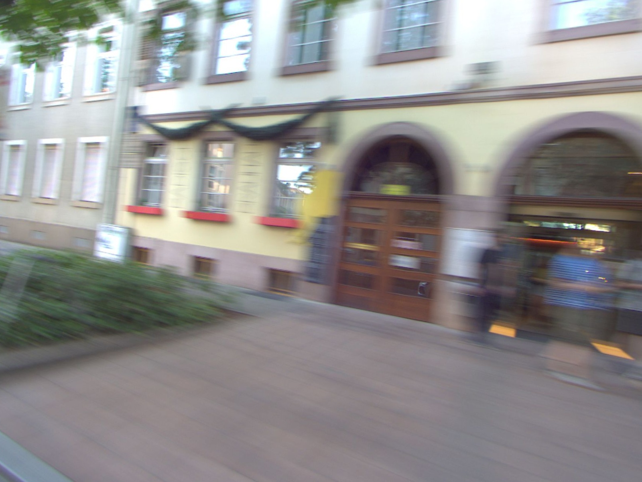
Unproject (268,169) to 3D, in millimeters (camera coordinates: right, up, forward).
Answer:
(-1278, 1669, 9656)

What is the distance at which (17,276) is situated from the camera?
465 cm

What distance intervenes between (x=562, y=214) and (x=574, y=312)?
4.01m

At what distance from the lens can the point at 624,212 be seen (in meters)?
7.91

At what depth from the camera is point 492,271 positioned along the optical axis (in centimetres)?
625

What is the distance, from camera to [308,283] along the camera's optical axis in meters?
8.96

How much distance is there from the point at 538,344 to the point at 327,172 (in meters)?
5.20

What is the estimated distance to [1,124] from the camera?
193 inches

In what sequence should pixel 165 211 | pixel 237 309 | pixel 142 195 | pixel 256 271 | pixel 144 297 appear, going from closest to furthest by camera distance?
pixel 144 297
pixel 237 309
pixel 256 271
pixel 165 211
pixel 142 195

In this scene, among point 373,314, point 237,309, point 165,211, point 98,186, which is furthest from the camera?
point 98,186

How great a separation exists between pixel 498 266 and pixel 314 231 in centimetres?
399

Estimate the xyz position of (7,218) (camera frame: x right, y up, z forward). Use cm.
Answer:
(-1230, 84, 1518)

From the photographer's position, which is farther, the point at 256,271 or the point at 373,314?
the point at 256,271

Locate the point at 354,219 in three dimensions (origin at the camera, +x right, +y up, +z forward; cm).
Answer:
(89, 55, 1069)

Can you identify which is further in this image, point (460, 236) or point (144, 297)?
point (460, 236)

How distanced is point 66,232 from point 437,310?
12368 mm

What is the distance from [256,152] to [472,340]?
6.52 meters

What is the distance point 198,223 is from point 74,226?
5.69 metres

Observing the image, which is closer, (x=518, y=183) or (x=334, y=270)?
(x=334, y=270)

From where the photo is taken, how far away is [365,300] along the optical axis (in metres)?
8.60

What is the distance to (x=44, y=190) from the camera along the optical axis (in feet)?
47.2

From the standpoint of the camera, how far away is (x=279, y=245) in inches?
371

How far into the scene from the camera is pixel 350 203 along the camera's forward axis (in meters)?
8.96
